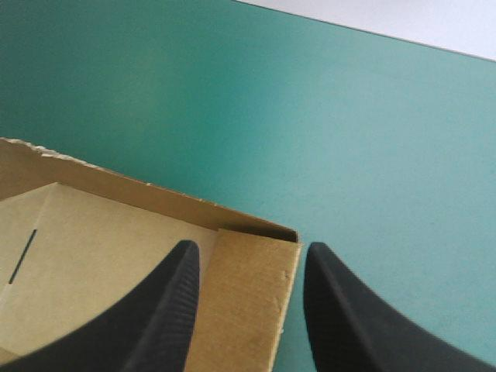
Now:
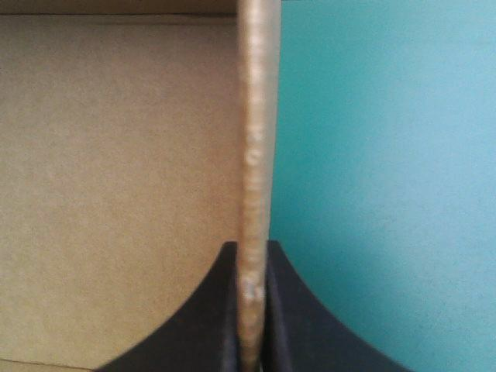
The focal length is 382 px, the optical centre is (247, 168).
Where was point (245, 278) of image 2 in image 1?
moved
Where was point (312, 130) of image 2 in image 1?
[260, 125]
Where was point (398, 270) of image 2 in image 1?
hidden
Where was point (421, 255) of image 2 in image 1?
[340, 236]
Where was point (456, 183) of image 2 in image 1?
[369, 182]
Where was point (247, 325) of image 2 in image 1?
moved
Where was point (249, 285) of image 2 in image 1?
moved
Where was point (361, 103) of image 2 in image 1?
[303, 108]
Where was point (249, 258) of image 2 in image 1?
moved
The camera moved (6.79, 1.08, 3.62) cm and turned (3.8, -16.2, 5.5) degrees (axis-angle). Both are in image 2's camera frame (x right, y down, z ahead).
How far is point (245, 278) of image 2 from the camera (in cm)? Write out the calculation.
Match in image 1: it moved, so can't triangulate
Estimated depth ≈ 8.8 cm
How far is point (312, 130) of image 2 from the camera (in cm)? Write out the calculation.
Match in image 1: (260, 125)
Lens distortion: small
Without the rotation = (260, 125) rotated by (-3.8, 16.2, -5.5) degrees = (368, 143)
Disparity in x = 368 - 312 = 56 px
Pixels from centre = 368 - 247 = 121 px
Depth = (focal length · move right - pixels from centre · move ahead) / disparity = (382 · 6.79 - 121 · 3.62) / 56 = (2593.78 - 438.02) / 56 = 2155.76 / 56 = 38.5 cm
